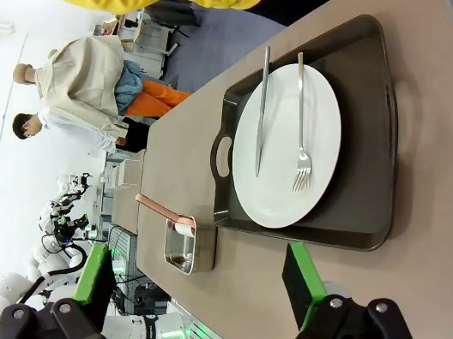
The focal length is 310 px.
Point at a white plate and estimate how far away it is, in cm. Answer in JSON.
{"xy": [268, 200], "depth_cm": 49.2}
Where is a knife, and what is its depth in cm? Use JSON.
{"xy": [267, 50], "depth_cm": 50.2}
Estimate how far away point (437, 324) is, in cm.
22.4
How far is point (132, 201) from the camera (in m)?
2.235
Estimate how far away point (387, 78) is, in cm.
31.5
